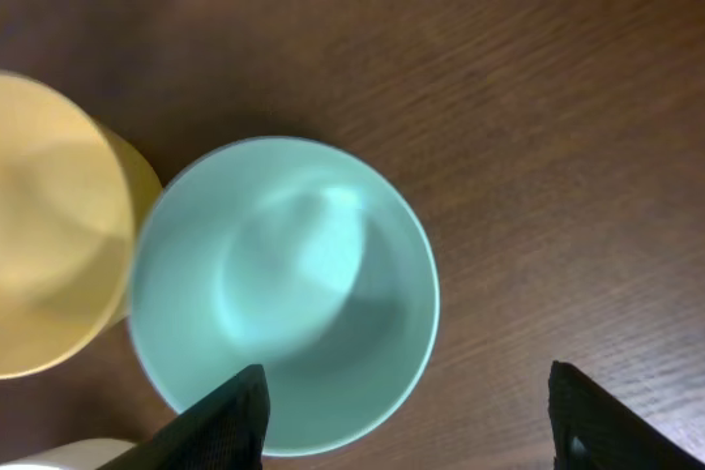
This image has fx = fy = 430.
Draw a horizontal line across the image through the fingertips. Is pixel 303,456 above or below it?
below

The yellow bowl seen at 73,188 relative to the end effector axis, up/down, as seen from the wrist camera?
up: 5 mm

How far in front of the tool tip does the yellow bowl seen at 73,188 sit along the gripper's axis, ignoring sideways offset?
125 mm

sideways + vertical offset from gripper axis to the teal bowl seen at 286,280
left: 55 mm, then down: 34 mm

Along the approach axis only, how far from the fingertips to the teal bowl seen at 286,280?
105 mm

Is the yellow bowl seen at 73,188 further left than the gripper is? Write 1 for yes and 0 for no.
1

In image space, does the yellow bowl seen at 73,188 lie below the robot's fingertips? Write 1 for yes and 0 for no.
0

